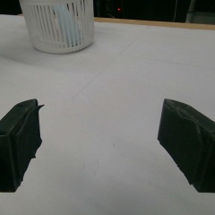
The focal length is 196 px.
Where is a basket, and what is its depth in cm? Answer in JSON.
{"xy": [57, 27], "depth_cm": 30.3}
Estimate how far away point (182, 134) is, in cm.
8.3
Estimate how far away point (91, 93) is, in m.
0.241
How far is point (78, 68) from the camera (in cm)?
29.4
